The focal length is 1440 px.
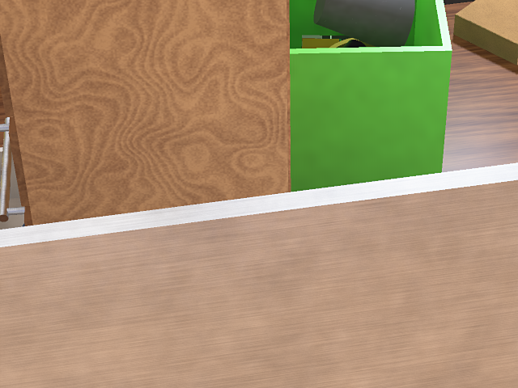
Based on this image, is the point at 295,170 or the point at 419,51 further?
the point at 295,170

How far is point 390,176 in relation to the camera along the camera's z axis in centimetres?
181.6

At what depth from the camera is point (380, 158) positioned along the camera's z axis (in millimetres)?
1796

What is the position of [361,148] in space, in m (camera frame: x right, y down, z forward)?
(0.127, -0.057, 1.785)

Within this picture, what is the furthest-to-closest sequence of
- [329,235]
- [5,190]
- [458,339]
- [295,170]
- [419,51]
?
[295,170] → [419,51] → [5,190] → [458,339] → [329,235]

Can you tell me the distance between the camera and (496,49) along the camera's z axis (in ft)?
6.685

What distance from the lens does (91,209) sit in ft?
4.716

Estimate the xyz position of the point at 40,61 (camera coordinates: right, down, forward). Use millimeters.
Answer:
(-199, -121, 1312)

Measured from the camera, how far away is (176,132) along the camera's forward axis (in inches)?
54.41

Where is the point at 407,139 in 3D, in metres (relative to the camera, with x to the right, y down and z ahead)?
(0.183, -0.067, 1.776)

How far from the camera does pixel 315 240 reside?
115.6cm

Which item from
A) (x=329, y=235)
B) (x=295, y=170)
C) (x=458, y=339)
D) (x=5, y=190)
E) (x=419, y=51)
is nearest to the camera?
(x=329, y=235)

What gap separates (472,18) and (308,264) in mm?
967

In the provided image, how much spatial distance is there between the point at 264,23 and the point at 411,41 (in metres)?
0.760

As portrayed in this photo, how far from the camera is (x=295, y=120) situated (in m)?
1.755

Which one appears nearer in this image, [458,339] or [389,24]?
[458,339]

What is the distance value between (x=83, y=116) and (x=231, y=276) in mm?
277

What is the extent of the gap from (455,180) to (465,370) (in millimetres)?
225

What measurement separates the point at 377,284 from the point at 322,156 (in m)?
0.604

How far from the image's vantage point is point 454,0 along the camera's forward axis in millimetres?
2384

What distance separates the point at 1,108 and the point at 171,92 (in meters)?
0.685

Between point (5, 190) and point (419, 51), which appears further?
point (419, 51)

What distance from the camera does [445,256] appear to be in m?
1.194
